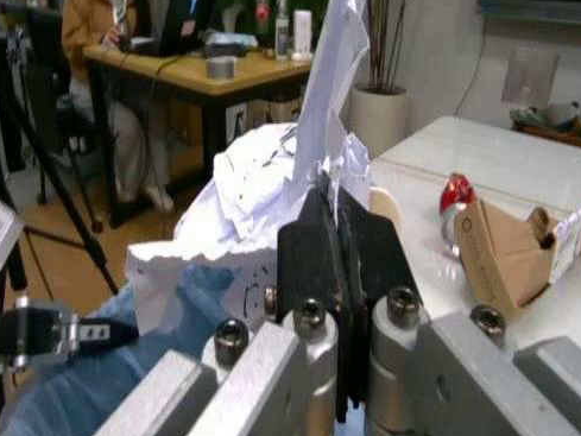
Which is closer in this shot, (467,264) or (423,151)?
(467,264)

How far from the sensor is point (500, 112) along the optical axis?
7.930 feet

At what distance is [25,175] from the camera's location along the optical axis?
259.4 centimetres

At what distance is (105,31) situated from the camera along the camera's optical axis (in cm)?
202.4

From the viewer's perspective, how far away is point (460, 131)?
3.061 feet

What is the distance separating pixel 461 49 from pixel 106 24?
2152 millimetres

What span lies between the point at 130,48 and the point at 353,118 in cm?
141.8

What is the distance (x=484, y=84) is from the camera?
2451 millimetres

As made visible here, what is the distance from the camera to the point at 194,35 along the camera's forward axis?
1891mm

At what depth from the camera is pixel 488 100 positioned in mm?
2457

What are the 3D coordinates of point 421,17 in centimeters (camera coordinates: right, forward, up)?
(88.8, 259.0, 102.4)

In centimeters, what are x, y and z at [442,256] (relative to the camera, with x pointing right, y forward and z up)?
(20.0, 50.9, -3.7)

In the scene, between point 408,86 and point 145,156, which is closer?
point 145,156

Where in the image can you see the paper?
(267, 185)

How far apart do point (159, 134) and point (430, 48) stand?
1.823 metres

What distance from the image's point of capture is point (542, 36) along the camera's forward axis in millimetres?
2197

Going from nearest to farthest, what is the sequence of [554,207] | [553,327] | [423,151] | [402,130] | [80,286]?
[553,327] → [554,207] → [423,151] → [80,286] → [402,130]

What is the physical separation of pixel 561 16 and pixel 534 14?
12.7cm
